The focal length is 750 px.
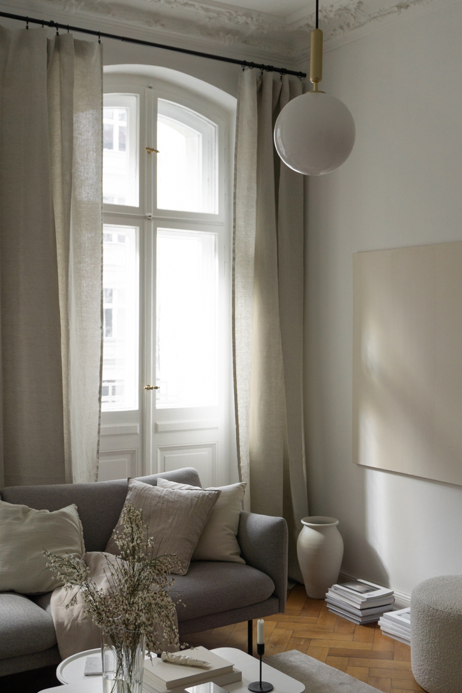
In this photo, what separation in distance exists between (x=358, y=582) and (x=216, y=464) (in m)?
1.17

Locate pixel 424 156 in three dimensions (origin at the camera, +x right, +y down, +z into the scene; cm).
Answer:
(101, -99, 393)

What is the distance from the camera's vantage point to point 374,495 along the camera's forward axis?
13.9 ft

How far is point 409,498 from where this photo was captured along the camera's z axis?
13.1 ft

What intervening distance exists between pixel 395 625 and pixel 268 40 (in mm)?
3491

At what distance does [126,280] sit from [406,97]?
1876 millimetres

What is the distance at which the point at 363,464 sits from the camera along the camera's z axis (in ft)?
14.1

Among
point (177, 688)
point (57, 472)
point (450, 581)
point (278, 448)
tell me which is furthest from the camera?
point (278, 448)

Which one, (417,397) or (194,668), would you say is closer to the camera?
(194,668)

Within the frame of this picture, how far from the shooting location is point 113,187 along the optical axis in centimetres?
445

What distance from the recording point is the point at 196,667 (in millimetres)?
2364

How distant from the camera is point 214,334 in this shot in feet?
15.8

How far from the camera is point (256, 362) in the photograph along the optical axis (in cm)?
463

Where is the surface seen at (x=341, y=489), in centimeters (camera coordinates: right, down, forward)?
(67, 86, 451)

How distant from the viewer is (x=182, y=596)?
3.13 metres

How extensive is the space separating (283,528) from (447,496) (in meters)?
0.90

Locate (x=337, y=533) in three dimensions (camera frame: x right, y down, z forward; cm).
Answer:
(61, 108, 429)

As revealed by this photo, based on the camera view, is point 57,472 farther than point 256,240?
No

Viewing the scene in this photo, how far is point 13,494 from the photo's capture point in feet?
11.2

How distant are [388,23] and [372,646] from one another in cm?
328

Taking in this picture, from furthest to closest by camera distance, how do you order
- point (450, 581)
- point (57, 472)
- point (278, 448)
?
point (278, 448)
point (57, 472)
point (450, 581)

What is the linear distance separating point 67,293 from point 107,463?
107cm

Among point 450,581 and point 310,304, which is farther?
point 310,304
